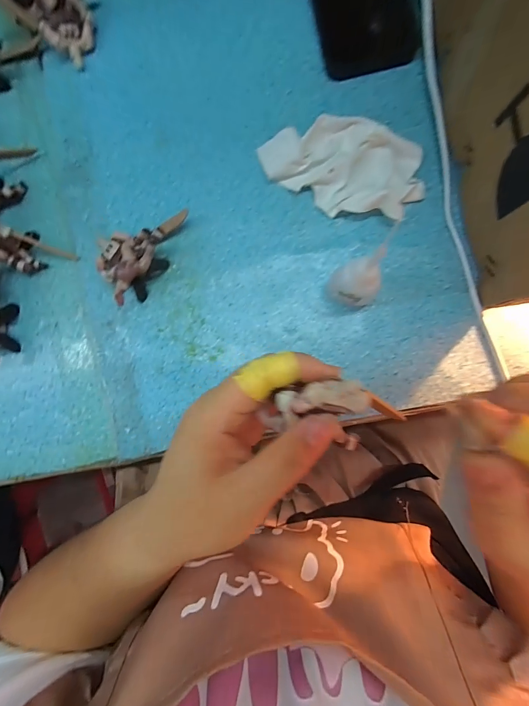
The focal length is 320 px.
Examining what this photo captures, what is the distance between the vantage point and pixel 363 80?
0.265 meters

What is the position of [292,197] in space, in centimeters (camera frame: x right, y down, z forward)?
(2.3, -12.6, 26.1)

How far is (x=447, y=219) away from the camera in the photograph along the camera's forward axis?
0.253 metres

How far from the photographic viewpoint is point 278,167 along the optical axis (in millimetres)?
253

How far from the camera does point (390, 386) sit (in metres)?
0.253

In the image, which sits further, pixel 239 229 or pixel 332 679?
pixel 239 229

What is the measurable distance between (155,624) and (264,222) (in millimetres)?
282

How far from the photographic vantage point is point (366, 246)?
25.6cm

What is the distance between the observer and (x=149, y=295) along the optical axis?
0.869ft

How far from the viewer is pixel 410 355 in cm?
25.2

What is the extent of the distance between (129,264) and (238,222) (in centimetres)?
9.3

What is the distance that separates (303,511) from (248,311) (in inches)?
8.59

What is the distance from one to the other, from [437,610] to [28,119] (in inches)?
18.81

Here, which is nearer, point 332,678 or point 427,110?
point 332,678

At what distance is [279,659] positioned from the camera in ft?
0.620

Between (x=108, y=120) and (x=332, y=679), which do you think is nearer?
(x=332, y=679)

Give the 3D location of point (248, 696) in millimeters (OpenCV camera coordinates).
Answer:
(-9, 184, 172)

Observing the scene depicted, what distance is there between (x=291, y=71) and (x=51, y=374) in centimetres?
32.0

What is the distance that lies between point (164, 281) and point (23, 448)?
0.591ft

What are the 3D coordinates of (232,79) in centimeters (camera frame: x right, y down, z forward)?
(-2.6, -22.8, 26.7)

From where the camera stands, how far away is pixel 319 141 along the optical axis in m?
0.255
